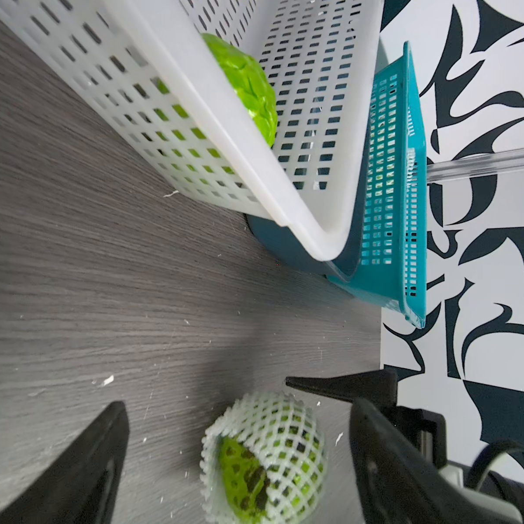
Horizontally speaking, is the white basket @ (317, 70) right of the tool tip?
Yes
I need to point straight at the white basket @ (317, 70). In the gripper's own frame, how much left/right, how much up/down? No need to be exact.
Shift 3 inches right and 4 inches up.
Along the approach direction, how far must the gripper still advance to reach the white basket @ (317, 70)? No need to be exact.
About 8 inches along the axis.
